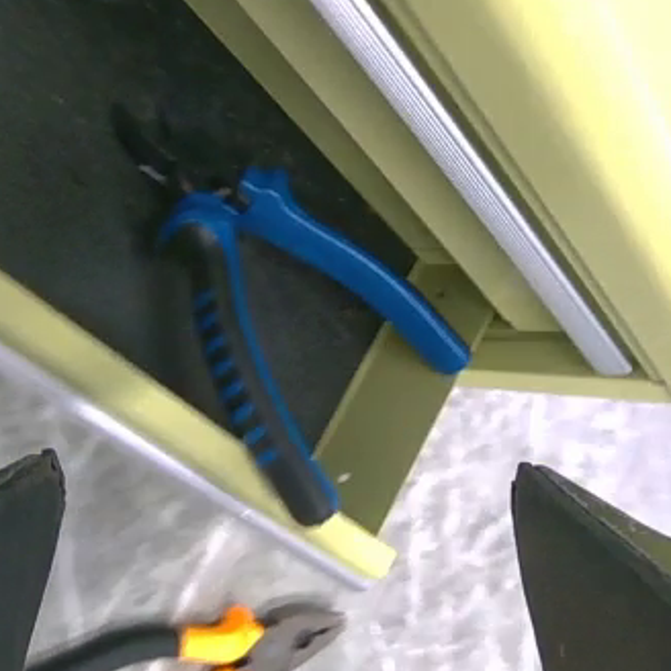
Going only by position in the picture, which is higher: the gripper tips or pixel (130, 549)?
the gripper tips
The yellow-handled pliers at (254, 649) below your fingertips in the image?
yes
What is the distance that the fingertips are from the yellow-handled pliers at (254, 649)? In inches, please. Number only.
8.0
